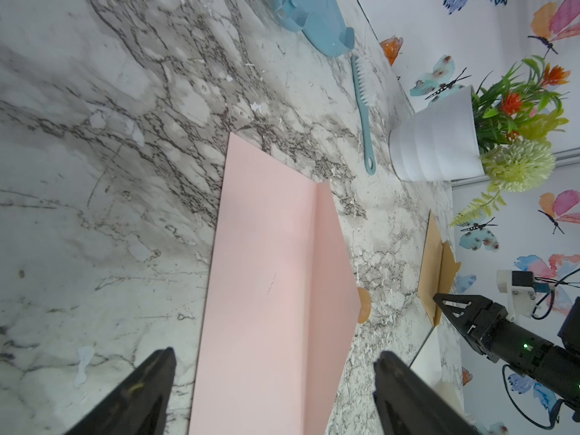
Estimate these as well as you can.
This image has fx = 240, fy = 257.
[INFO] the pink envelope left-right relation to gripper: right
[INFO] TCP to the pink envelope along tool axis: 9.4 cm
